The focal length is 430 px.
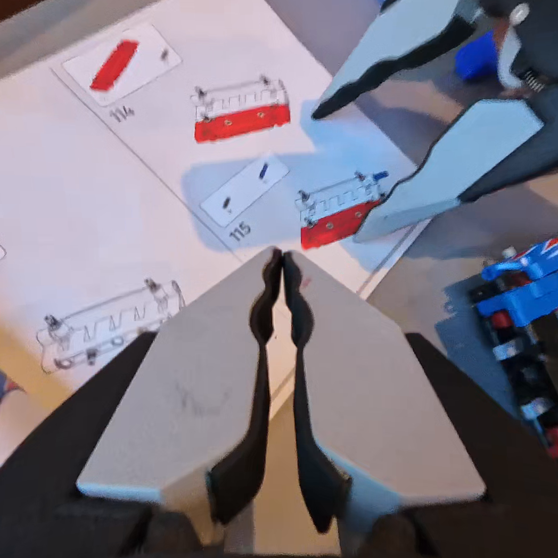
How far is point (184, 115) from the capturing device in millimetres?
227

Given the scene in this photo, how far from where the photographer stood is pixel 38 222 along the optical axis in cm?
18.4

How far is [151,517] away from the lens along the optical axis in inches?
2.40

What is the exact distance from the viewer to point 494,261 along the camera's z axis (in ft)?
0.887

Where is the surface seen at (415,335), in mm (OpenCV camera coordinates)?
(30, 13, 94)

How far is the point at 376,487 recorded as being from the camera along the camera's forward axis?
2.51 inches

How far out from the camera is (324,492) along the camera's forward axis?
0.071 m

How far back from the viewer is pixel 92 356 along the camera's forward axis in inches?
6.84

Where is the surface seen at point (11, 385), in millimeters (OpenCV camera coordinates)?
(-88, 36, 141)

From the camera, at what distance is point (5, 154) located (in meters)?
0.189

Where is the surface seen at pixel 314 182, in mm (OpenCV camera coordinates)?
(20, -53, 242)

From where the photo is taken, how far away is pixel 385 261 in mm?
240
